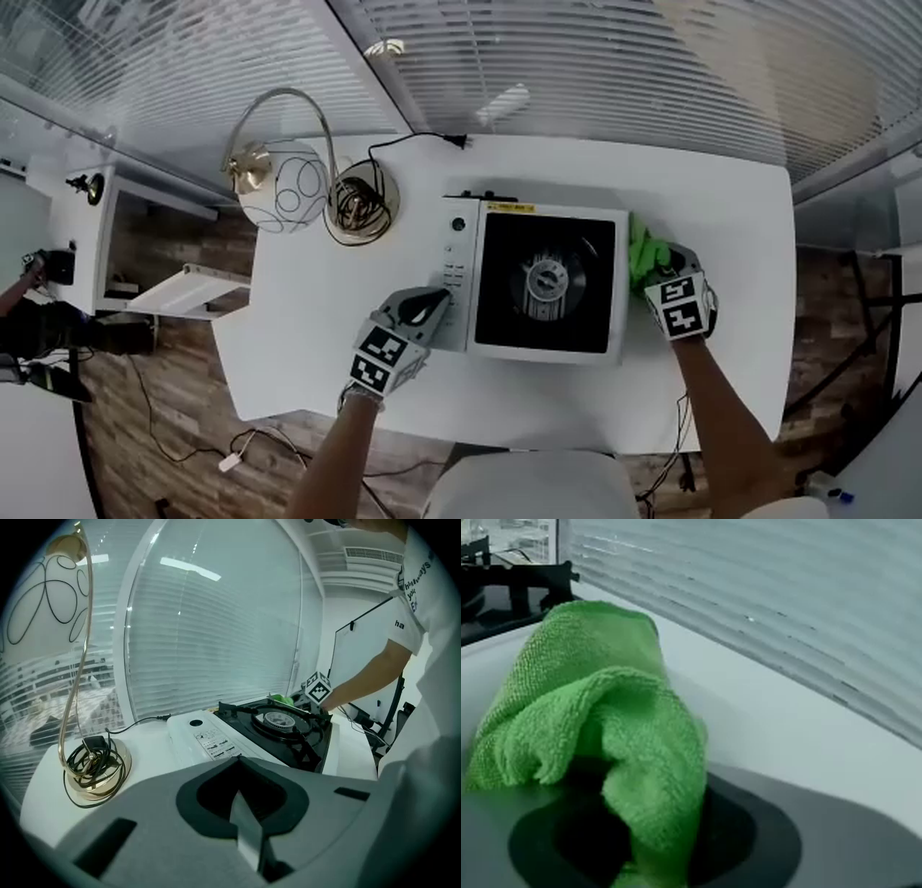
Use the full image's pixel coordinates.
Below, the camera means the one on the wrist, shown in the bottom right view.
Query: What's the camera depth reading for the point at (564, 521) (mm)? Roughly is fine. Digits only.
Result: 329
Query: Estimate how far from the lens the bunched cloth seen at (595, 712) is. Report lengths in mm. Roughly is fine. Digits only.
Result: 82
Query: Which one is closer up, the point at (611, 562) or the point at (629, 816)?
Result: point at (629, 816)
Query: Say the depth of the point at (792, 615). Report lengths in mm. Roughly is fine. Digits only.
Result: 248
Query: Using depth, how far is the point at (611, 562) from the point at (629, 816) (mm)? Roughly is fine. Digits only.
Result: 419
Query: Check which of the point at (601, 520) and the point at (756, 571) is farther from the camera.
Result: point at (601, 520)
Query: What depth does the camera see the point at (599, 704) at (mm)? Roughly is fine. Digits only.
Result: 82
Query: Between the point at (601, 520) and the bunched cloth seen at (595, 712), what's the distance (mm)? Roughly is fine. Digits only.
Result: 426
